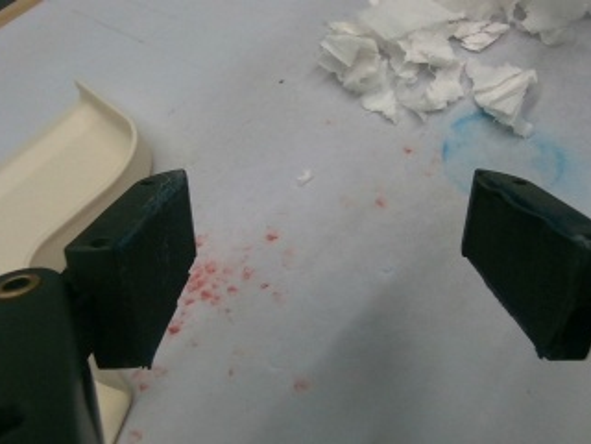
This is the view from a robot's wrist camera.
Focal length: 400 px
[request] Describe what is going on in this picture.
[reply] Two dark gripper jaws are held over a pale surface scattered with small red specks. Crumpled white paper lies near the top right beside a faint blue mark. A cream-coloured plastic item like a dustpan or tray sits on the left.
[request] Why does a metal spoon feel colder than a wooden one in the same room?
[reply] Metal conducts heat away from your hand faster than wood does.
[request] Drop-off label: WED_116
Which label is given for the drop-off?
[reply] WED_116
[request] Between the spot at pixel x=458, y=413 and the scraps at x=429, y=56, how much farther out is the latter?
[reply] About 79 mm
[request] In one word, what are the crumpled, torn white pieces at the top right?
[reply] Paper
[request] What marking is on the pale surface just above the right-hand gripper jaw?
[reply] There is a faint, smeared blue ring on the surface.
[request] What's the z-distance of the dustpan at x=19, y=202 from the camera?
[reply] About 209 mm
